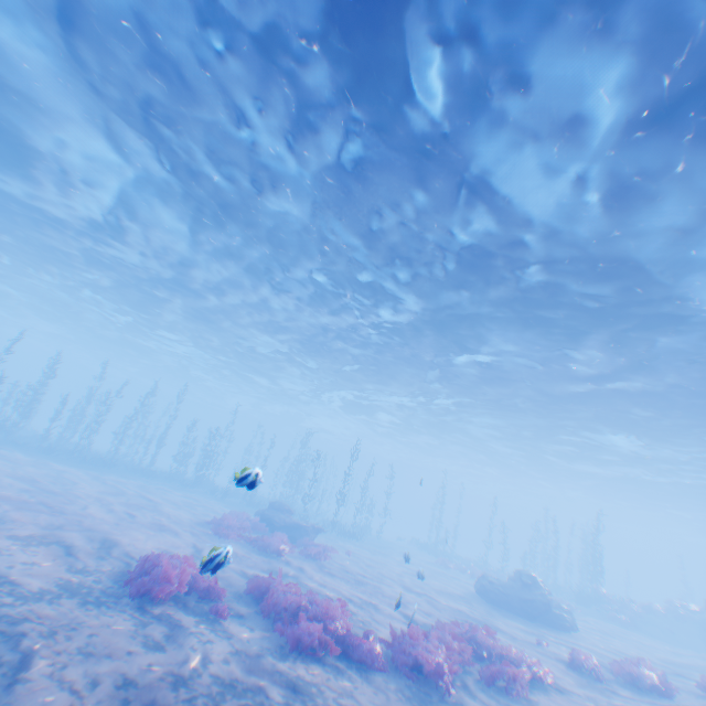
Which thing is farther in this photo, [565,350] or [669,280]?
[565,350]

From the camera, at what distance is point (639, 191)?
9.45 metres

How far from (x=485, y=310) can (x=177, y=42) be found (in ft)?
47.1

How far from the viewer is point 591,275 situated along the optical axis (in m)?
12.6

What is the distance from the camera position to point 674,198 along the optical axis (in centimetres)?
935

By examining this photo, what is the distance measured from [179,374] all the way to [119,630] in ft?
175

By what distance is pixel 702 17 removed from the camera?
249 inches

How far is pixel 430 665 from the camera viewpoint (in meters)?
8.20

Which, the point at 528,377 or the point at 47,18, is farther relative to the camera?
the point at 528,377

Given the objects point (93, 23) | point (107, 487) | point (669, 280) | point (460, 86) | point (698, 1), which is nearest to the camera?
point (698, 1)

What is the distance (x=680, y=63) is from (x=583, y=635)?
78.8 feet

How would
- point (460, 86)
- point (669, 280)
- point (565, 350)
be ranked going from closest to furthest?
1. point (460, 86)
2. point (669, 280)
3. point (565, 350)

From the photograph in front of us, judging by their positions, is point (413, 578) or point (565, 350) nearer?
point (565, 350)

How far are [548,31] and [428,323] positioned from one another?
42.4ft

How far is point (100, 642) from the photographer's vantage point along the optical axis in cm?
600

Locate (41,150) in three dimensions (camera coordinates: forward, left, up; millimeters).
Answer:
(14742, 13015, 8454)

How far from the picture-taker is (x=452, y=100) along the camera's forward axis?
28.5ft

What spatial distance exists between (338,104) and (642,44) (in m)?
6.64

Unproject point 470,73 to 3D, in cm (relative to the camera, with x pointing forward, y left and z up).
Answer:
(805, -268, 638)

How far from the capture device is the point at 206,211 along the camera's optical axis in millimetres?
15406

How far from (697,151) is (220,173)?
14.0 metres

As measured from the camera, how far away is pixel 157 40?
9.31 meters

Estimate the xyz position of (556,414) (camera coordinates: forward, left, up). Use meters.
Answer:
(26.03, -15.01, -4.51)
